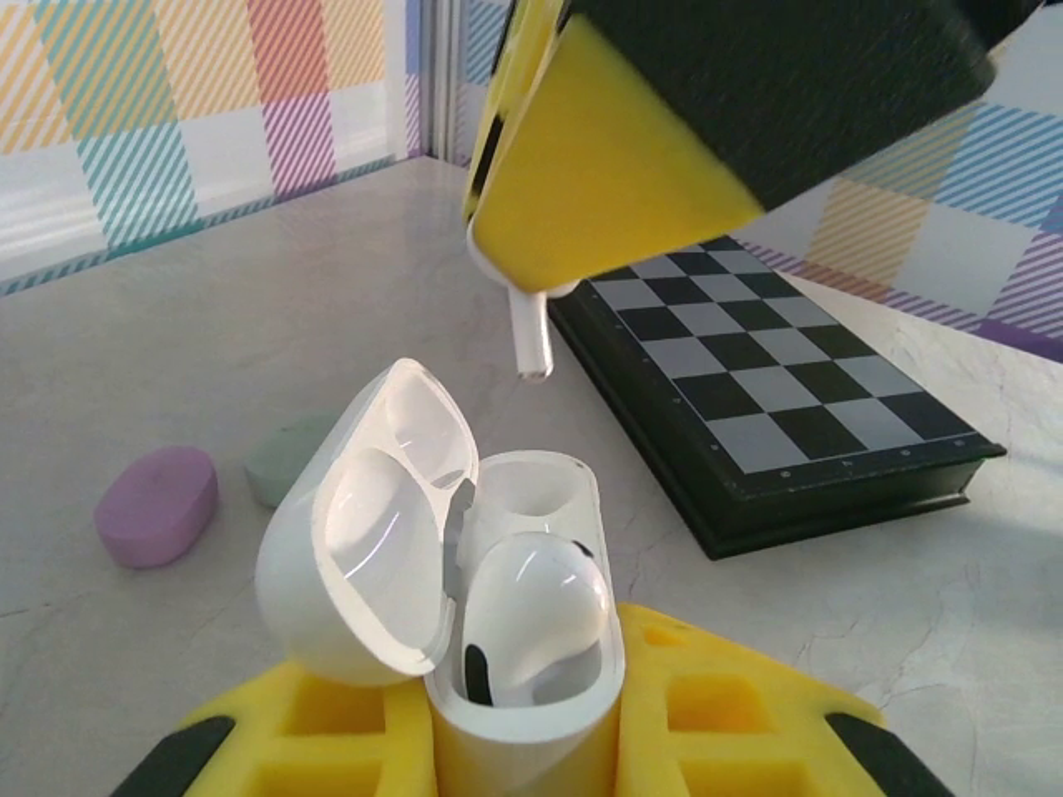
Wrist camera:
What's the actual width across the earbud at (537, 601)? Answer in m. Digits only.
0.014
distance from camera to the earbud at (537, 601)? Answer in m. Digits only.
0.064
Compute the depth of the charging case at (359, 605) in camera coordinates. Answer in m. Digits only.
0.058
